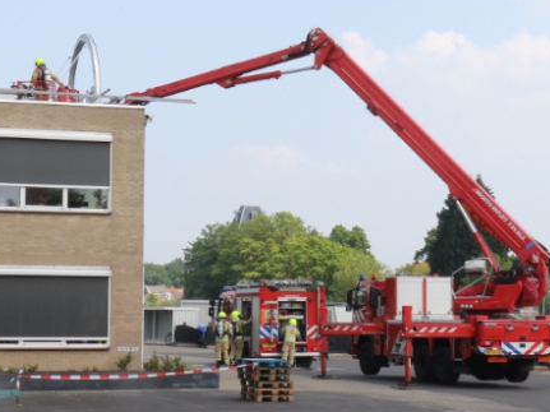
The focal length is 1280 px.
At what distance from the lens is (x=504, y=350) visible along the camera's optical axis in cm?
3135

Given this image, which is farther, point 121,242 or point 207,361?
point 207,361

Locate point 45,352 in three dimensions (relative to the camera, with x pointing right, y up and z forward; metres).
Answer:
(-5.47, -3.50, 30.44)

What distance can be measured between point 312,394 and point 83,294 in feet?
20.5

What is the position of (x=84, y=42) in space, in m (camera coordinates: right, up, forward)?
(-4.99, 4.29, 33.87)

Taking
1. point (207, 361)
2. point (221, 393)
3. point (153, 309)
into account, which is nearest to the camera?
point (221, 393)

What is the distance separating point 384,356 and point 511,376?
147 inches

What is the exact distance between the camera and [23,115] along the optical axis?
30.6 meters

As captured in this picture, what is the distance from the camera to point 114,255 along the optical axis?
3109 cm

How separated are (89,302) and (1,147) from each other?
14.0ft

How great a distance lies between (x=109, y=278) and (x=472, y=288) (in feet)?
31.5

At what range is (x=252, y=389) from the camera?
26.2 m

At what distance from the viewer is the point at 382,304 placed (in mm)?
35543

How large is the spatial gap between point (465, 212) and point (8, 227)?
11.4 metres

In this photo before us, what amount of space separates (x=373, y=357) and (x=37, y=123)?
38.9 feet

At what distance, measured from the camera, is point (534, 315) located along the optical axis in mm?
32390

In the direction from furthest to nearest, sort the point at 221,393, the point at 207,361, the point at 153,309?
the point at 153,309 > the point at 207,361 > the point at 221,393

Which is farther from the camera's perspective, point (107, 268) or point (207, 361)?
point (207, 361)

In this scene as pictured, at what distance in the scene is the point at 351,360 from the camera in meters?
50.8

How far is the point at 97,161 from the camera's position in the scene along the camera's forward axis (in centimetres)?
3120

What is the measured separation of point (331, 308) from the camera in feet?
179

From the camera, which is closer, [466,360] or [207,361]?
[466,360]

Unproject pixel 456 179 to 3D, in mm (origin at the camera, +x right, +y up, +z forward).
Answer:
(4497, 663, 31723)
